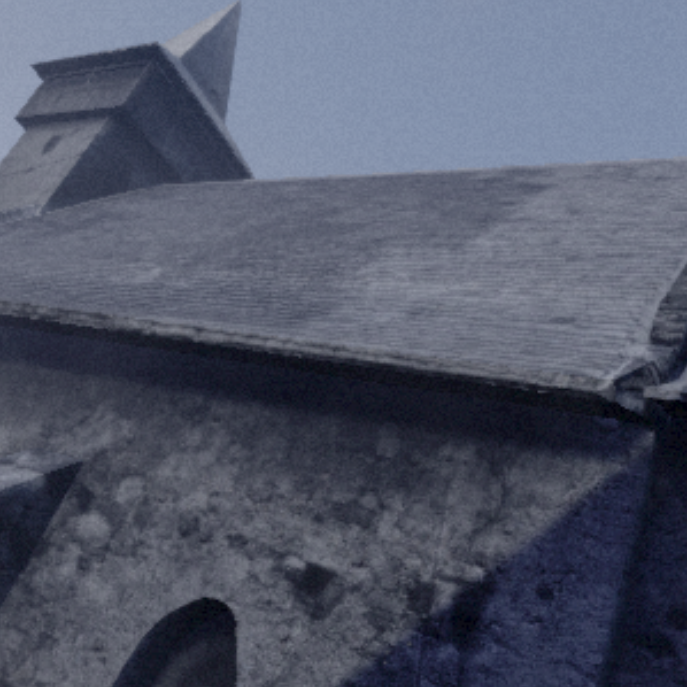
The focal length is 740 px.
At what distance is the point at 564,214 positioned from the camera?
831 centimetres

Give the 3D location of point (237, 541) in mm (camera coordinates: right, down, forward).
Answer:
(-724, 1352, 5057)

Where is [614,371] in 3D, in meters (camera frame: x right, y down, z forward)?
(1.54, 0.15, 4.16)

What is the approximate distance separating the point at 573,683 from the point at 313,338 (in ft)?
9.11

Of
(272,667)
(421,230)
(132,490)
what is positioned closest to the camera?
(272,667)

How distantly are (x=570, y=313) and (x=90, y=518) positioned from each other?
402 cm

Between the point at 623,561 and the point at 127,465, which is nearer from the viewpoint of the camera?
the point at 623,561

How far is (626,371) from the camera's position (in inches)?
163

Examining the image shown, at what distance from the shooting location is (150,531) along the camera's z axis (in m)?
5.46

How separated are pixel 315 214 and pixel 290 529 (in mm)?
6442

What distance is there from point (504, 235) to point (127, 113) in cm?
1089

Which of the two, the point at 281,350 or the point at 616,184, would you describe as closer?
the point at 281,350

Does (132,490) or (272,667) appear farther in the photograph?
(132,490)

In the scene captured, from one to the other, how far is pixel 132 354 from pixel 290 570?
2894mm

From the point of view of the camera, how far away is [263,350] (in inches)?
211

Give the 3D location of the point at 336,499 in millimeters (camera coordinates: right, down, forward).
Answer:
(-44, 1032, 4878)

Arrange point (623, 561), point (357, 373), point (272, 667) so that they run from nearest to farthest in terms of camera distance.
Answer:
1. point (623, 561)
2. point (272, 667)
3. point (357, 373)

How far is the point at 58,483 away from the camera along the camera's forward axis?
19.8ft

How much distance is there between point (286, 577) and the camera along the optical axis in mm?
4724

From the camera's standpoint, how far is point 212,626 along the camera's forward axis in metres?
5.17

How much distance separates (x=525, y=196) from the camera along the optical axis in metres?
9.58

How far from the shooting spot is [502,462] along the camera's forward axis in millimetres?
4484

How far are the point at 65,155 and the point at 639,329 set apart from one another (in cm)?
1411
